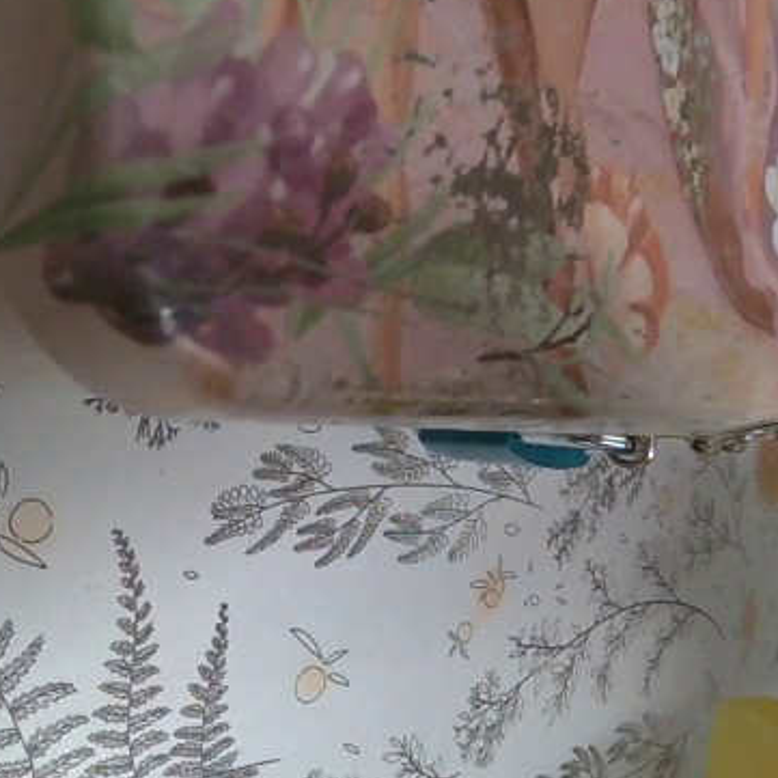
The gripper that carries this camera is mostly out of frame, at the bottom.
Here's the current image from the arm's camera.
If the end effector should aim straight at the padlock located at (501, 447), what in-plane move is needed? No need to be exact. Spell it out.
Four centimetres to the right, zero centimetres up

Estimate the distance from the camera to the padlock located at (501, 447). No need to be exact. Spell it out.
Sixteen centimetres

